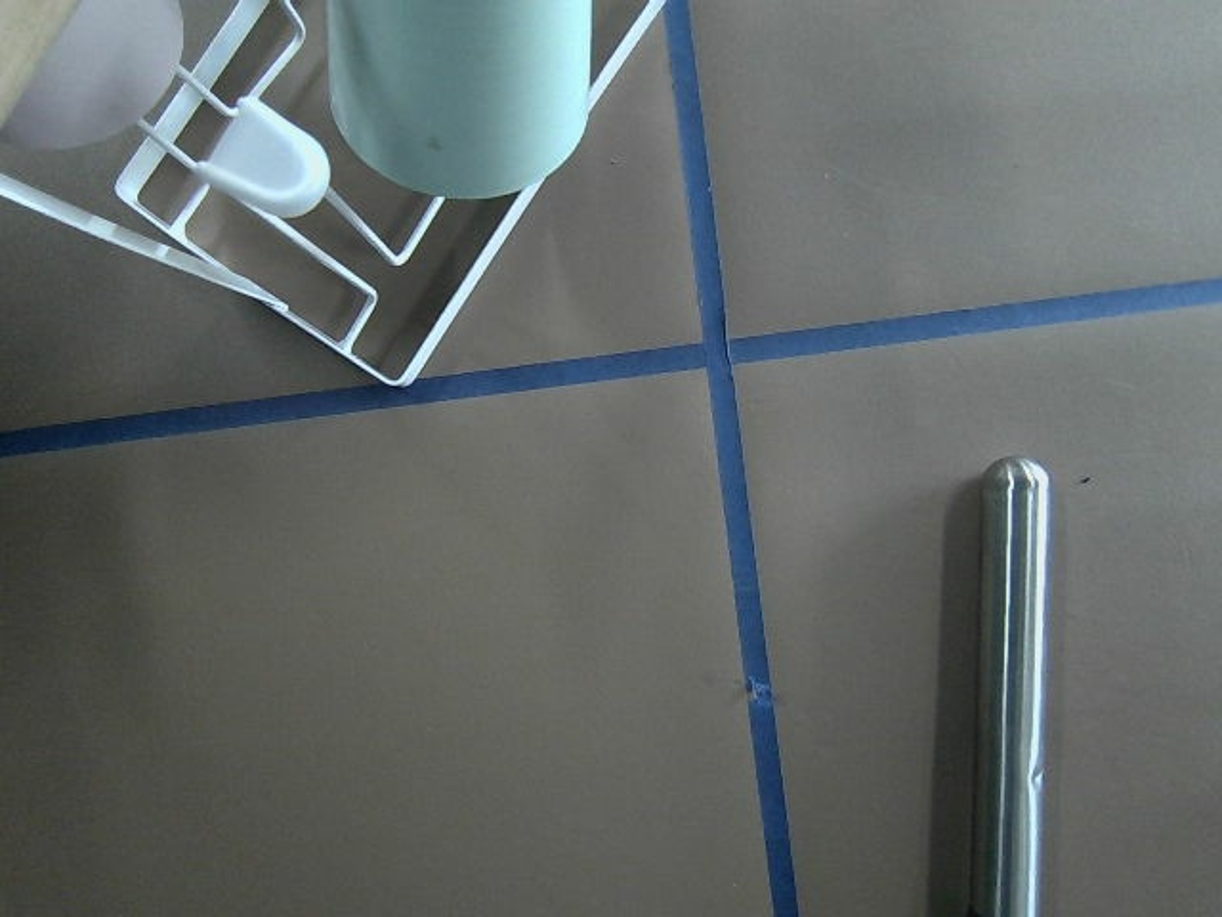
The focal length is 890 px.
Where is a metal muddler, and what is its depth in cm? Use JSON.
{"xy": [1016, 497], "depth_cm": 33.3}
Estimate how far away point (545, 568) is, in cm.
34.8
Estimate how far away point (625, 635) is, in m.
0.348
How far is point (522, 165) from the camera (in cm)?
24.4
